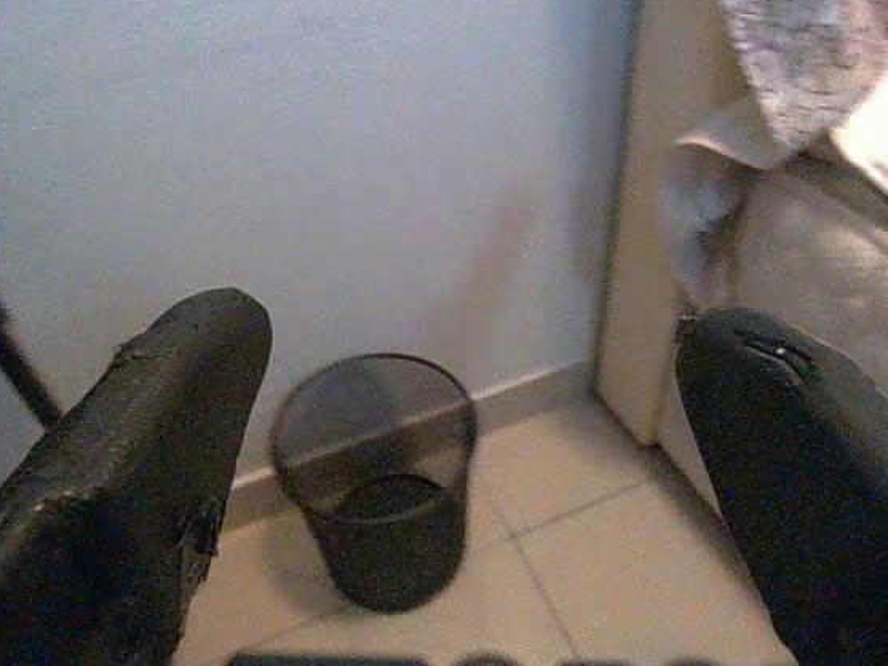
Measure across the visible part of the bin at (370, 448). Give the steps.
Actual size ≈ 32.1 cm
Edges: (355, 603), (380, 353)
Size in pixels = √((380 - 355)² + (603 - 353)²) = 251 px
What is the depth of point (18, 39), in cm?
54.8
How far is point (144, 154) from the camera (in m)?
0.64
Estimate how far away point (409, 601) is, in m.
0.83
